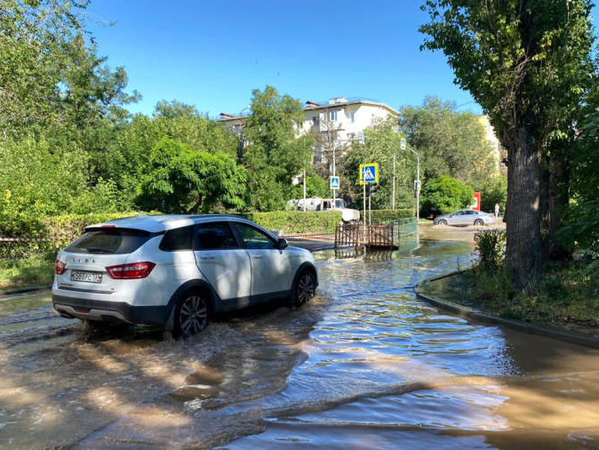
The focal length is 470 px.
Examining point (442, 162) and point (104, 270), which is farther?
point (442, 162)

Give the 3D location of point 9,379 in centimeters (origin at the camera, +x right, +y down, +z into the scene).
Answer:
(-308, 164, 494)

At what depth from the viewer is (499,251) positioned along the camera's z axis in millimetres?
11101

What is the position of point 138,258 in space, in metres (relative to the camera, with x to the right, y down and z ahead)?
(-2.02, 0.42, 5.91)

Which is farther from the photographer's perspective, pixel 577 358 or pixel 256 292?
pixel 256 292

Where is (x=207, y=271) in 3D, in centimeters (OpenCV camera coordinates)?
(-130, 66, 668)

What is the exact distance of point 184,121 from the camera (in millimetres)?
37366

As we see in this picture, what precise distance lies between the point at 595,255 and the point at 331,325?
424 cm

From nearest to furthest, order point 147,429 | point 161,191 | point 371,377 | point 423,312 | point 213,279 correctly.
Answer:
point 147,429 < point 371,377 < point 213,279 < point 423,312 < point 161,191

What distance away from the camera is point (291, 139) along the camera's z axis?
42.1 meters

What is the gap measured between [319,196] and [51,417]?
4630 cm

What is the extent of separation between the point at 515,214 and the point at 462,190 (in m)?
47.7

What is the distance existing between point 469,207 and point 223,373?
178 ft

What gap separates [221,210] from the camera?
31221mm

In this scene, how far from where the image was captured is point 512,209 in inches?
366

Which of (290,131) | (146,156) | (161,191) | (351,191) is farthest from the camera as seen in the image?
(351,191)

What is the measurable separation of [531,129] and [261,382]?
7144mm

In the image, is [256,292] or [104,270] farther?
[256,292]

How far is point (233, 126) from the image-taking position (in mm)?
73332

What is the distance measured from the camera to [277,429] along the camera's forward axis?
386cm

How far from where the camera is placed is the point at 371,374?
519cm

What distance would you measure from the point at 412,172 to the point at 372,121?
25.4 ft

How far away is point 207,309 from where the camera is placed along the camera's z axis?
6718 millimetres
